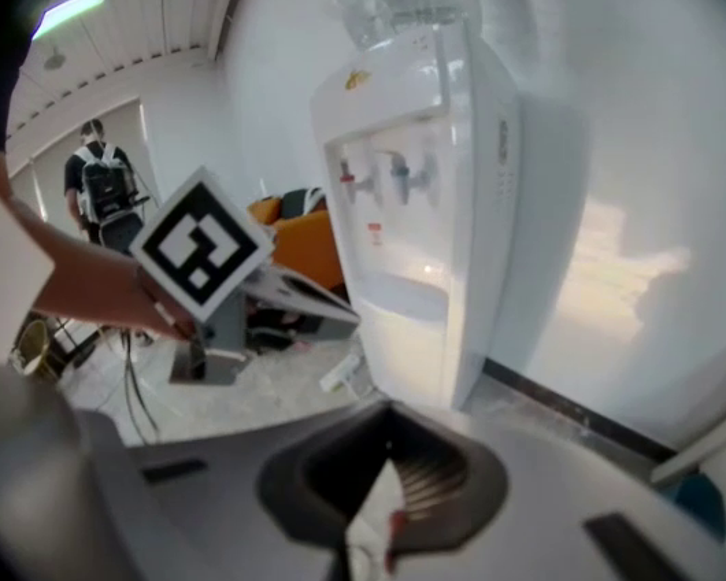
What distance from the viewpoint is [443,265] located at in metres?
0.306

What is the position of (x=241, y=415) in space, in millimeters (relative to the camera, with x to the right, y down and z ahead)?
(-502, 495, 703)

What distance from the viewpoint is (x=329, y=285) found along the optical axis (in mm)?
1137

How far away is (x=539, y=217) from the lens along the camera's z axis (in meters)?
0.347

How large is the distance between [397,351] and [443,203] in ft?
1.150

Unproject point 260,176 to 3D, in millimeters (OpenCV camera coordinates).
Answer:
(-972, -1072, 1747)

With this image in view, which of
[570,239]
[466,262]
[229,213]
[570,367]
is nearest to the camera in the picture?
[229,213]

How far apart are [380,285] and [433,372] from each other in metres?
0.224

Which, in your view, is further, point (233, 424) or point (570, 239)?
point (233, 424)

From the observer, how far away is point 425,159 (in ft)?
0.816

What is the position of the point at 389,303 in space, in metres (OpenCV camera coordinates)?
(0.050, 0.025, 0.388)

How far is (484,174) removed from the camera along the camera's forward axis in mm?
209

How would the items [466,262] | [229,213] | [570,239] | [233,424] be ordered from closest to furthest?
[229,213], [466,262], [570,239], [233,424]

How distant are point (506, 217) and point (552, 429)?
669 millimetres

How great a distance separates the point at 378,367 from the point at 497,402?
0.432 meters

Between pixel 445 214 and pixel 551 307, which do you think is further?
pixel 551 307

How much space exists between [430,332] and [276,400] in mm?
718

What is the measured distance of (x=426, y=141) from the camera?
0.769 ft

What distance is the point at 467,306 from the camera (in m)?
0.283

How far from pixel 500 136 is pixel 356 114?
8.25 inches

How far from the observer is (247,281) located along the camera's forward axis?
13.8cm

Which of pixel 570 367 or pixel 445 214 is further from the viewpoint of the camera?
pixel 570 367

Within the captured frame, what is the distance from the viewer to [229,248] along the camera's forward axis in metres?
0.115
